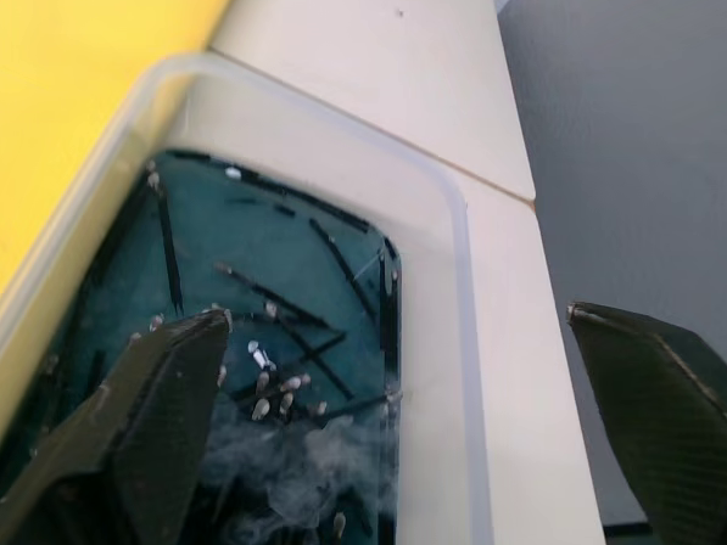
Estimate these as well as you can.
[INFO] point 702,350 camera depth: 7.2 cm
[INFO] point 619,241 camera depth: 37.1 cm
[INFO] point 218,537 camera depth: 14.6 cm
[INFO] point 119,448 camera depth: 5.7 cm
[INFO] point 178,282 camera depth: 18.1 cm
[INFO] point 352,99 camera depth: 33.4 cm
